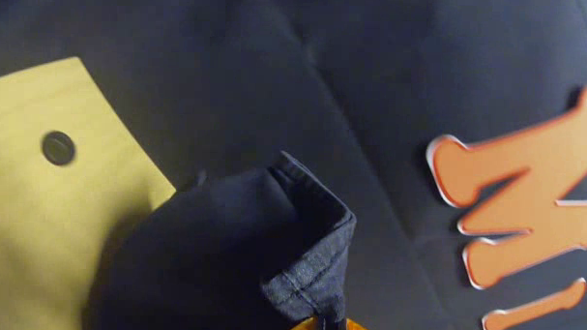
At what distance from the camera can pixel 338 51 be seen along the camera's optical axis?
15.29 inches

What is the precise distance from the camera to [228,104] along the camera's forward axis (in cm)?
46.8

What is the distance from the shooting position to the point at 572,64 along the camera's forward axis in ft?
0.887

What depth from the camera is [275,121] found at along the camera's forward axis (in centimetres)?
46.5

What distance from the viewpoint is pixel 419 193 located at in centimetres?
46.0

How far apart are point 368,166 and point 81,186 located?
42.0cm

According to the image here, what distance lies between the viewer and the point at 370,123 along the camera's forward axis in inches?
16.85

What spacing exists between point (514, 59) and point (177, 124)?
0.528m

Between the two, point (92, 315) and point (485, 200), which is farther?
point (485, 200)

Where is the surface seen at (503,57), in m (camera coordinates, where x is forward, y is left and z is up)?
(0.312, -0.264, 0.167)

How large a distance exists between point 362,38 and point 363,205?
29.9 cm

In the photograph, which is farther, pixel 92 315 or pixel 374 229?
pixel 374 229

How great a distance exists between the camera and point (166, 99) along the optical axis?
1.585 feet

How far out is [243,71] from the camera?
43.6 centimetres

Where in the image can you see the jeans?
[218,271]

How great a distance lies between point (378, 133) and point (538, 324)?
666 millimetres

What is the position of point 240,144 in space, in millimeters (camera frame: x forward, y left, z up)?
(500, 87, 38)
